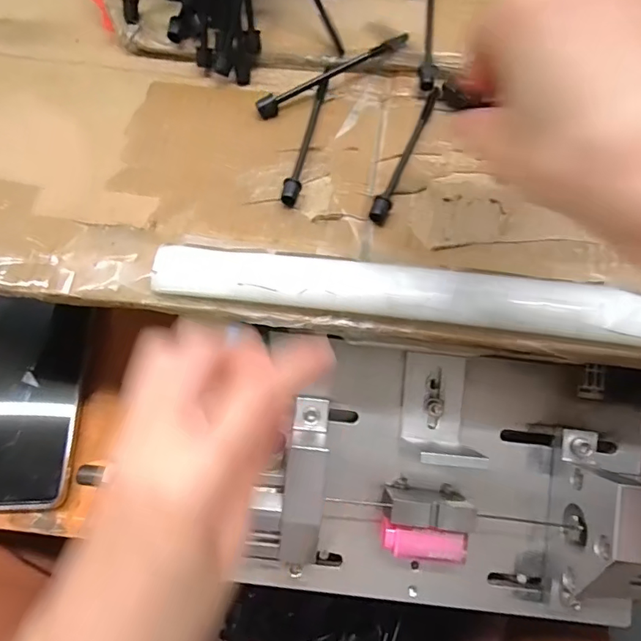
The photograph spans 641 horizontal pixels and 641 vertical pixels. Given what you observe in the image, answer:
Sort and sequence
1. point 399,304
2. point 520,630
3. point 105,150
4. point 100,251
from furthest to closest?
1. point 520,630
2. point 105,150
3. point 100,251
4. point 399,304

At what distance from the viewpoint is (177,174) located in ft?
0.90

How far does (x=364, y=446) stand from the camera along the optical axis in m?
0.31

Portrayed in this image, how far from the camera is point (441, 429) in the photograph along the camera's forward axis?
0.30 meters

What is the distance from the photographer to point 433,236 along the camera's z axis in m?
0.26

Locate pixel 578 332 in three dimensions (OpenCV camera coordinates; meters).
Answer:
(0.122, 0.006, 0.229)

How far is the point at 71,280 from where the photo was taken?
0.820 feet

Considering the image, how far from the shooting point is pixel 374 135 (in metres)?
0.28

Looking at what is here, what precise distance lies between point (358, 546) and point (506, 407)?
0.13 metres

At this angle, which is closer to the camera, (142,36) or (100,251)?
(100,251)

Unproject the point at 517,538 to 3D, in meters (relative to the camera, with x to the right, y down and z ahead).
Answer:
(0.126, 0.140, 0.310)

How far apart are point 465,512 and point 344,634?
239 millimetres

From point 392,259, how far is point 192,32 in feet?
0.62

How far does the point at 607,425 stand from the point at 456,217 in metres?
0.18

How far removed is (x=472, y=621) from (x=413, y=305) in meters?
0.40

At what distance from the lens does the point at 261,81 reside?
0.30 meters

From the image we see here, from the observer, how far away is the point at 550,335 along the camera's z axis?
0.23 m

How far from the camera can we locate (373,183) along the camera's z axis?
271 millimetres

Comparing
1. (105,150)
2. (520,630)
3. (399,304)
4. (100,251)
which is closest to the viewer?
(399,304)

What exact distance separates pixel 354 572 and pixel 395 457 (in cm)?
7.6

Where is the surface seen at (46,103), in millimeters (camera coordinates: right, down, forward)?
(-165, -131, 291)

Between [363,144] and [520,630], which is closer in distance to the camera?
[363,144]

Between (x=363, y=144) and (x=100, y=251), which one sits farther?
(x=363, y=144)
